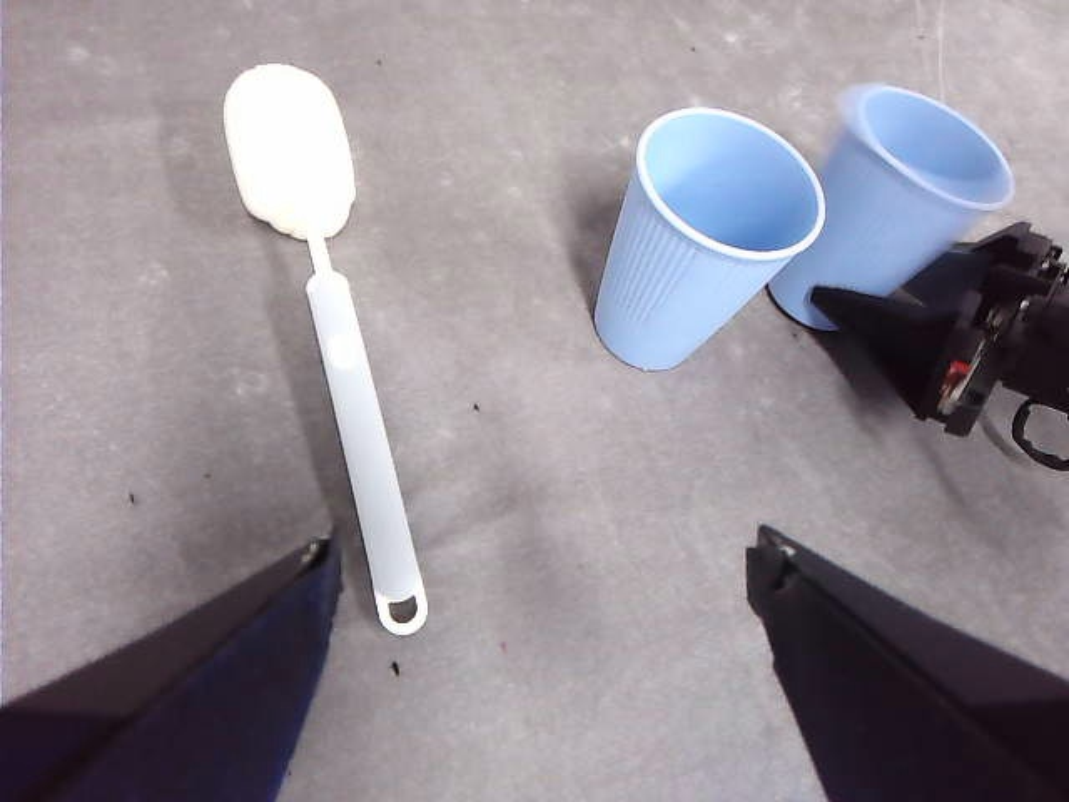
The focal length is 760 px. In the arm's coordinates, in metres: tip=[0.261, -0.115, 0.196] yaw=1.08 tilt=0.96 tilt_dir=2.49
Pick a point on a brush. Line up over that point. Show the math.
Brush: pixel (348, 418)
Spot straight below the gripper: (437, 745)
Error right in the picture ≈ -0.050 m
Error up in the picture ≈ 0.124 m
Picture right, in the arm's axes = (cos(yaw), sin(yaw)) = (cos(1.08), sin(1.08)) = (0.471, 0.882)
Picture up, in the arm's axes = (-sin(yaw), cos(yaw)) = (-0.882, 0.471)
Move = error right · picture right + error up · picture up = -0.050 · (0.471, 0.882) + 0.124 · (-0.882, 0.471) = (-0.133, 0.014) m
Target = tip + move = (0.261, -0.115) + (-0.133, 0.014) = (0.128, -0.101) m
Length of the move = √((-0.133)² + 0.014²) = 0.134 m
Lined up before the move (within 0.02 m)? 0.134 ≥ 0.02, so no
